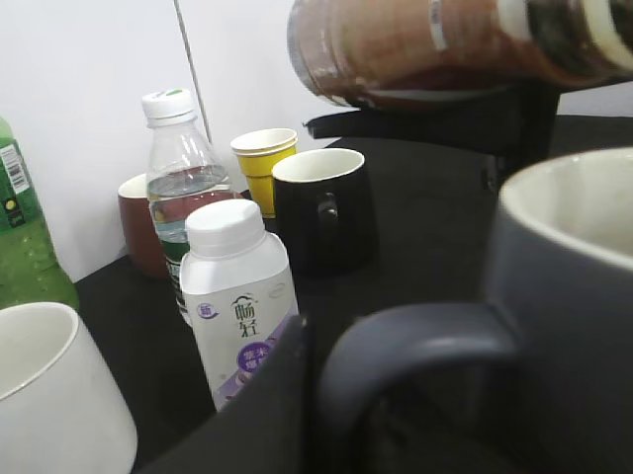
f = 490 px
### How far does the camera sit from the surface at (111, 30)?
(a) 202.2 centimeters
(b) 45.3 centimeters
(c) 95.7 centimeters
(b) 45.3 centimeters

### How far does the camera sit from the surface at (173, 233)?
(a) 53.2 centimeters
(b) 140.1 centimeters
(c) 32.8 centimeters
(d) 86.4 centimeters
(c) 32.8 centimeters

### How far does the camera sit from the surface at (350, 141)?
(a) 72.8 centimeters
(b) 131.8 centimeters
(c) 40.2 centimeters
(a) 72.8 centimeters

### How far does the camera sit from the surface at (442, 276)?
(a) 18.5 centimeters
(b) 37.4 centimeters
(b) 37.4 centimeters

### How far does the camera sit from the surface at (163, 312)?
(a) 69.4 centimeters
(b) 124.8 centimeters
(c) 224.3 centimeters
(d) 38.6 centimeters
(d) 38.6 centimeters

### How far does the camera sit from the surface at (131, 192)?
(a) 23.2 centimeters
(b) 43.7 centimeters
(b) 43.7 centimeters

